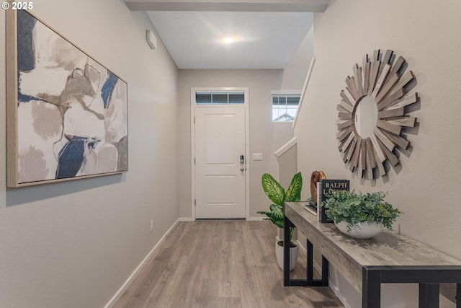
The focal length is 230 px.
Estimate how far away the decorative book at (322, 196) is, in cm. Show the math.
Edge pixels: (332, 179), (332, 223)
Physical size ~ 28.2 cm
Apparent size = 223 - 179 = 44 px
Distance = focal length * physical size / apparent size = 230 * 28.2 / 44 = 147.4 cm
